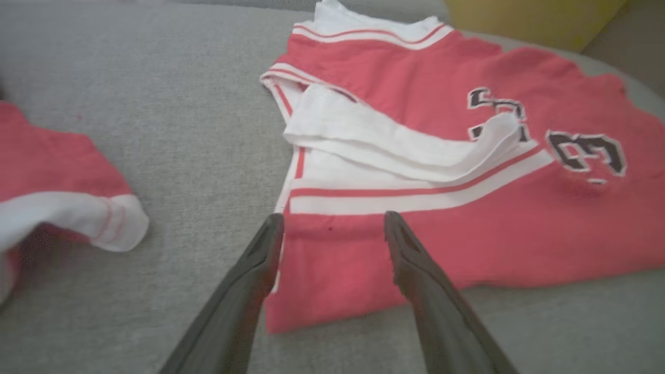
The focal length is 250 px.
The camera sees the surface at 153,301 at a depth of one hundred millimetres.
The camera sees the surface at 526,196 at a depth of one hundred forty-three millimetres.
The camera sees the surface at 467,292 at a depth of one hundred twenty-seven millimetres.
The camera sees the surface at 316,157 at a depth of one hundred thirty-nine millimetres.
